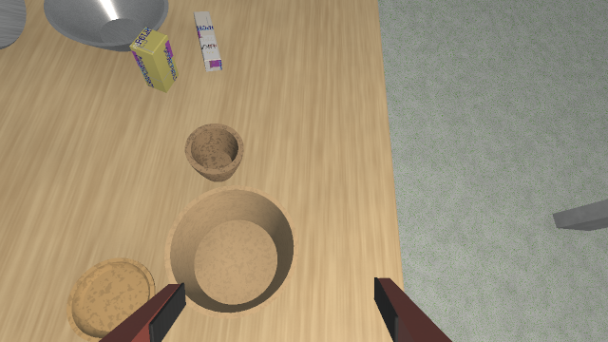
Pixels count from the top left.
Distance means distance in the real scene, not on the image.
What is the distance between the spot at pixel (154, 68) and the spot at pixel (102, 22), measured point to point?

106 millimeters

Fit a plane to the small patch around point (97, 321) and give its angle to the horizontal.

0 degrees

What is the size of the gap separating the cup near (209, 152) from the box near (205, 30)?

89 millimeters

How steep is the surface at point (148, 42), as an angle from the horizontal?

0 degrees

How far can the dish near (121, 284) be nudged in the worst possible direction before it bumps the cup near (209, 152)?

79 millimeters

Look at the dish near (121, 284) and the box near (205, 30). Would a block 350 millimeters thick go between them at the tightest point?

no

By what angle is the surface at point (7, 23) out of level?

90 degrees

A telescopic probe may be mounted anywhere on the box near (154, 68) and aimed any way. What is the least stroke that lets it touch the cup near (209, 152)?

72 millimeters

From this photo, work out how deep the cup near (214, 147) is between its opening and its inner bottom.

31 millimeters

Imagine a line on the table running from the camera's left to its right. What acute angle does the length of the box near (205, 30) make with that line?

73 degrees

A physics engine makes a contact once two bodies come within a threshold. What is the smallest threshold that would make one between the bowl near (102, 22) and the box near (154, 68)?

4 millimeters

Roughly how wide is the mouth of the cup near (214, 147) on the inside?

37 millimeters

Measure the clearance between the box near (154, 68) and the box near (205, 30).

27 millimeters

